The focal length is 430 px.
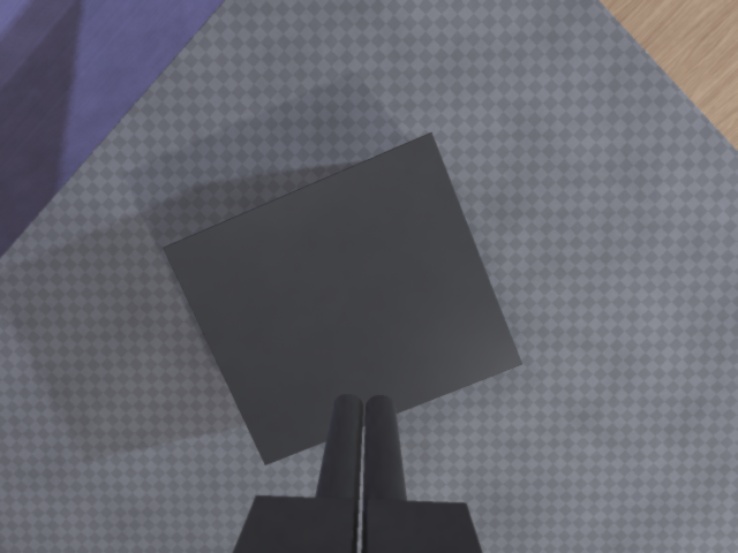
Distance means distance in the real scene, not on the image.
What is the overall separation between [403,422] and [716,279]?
289 millimetres

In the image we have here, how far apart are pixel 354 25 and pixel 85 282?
30.7 centimetres

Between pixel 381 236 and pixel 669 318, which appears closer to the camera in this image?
pixel 381 236

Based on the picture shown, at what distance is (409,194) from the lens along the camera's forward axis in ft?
0.915

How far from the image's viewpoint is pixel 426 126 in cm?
35.0

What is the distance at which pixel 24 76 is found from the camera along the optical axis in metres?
0.597

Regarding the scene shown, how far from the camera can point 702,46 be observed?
3.181ft

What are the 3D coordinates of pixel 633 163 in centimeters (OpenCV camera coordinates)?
(21.4, -9.2, 35.2)

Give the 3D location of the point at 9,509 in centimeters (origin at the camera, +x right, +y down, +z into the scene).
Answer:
(-32.5, 21.1, 39.3)

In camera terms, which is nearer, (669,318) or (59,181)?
(669,318)

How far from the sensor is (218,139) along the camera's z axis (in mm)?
354

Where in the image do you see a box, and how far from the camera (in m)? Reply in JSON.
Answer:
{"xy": [345, 297], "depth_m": 0.287}

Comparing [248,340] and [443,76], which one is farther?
[443,76]

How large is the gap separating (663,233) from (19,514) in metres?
0.614

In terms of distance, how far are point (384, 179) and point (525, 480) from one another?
0.295 metres

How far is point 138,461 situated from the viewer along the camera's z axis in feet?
1.267

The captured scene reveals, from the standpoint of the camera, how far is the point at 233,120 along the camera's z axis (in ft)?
1.154

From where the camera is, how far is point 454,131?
35.1 centimetres
